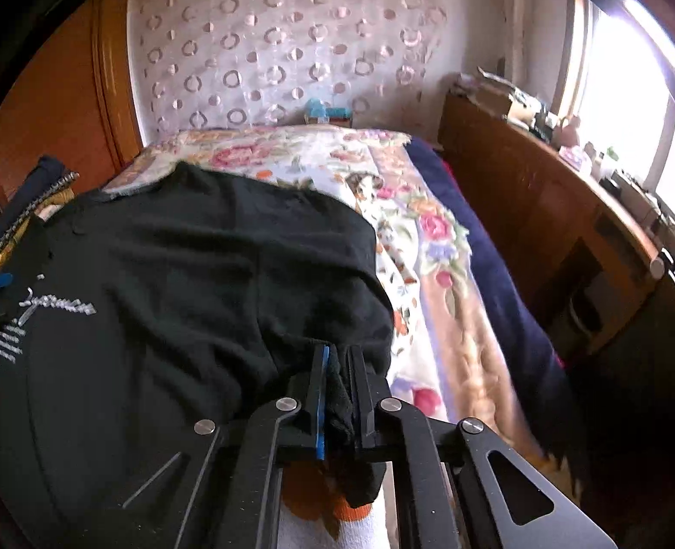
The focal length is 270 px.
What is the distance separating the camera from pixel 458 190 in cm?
86.4

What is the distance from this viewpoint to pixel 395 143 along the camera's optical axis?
3.571 feet

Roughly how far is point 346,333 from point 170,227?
0.18 meters

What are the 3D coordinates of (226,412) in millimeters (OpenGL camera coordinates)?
(-59, -72, -119)

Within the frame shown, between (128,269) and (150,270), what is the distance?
27mm

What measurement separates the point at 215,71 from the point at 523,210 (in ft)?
6.79

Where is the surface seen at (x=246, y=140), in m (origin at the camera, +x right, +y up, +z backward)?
(-0.420, 0.620, -1.081)

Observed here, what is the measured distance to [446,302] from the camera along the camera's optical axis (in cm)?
51.3

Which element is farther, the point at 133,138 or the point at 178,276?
the point at 133,138

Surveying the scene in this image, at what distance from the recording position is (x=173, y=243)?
0.20 m

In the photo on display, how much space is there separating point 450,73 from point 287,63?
1.13m

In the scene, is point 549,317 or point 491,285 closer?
point 491,285

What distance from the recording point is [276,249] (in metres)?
0.19

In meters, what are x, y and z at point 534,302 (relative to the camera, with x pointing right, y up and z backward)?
(0.861, -0.112, -0.937)

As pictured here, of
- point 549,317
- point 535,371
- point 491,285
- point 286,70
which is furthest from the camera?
point 286,70

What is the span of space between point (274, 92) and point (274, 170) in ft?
3.78

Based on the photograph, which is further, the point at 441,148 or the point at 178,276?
the point at 441,148

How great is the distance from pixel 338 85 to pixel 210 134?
95.2 centimetres

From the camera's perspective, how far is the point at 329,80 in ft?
4.91

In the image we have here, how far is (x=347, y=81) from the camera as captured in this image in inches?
58.95

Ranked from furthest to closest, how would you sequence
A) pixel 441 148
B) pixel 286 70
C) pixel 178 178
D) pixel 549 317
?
pixel 441 148
pixel 286 70
pixel 549 317
pixel 178 178

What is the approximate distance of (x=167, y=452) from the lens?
4.9 centimetres

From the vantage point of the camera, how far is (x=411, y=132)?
1.74 meters
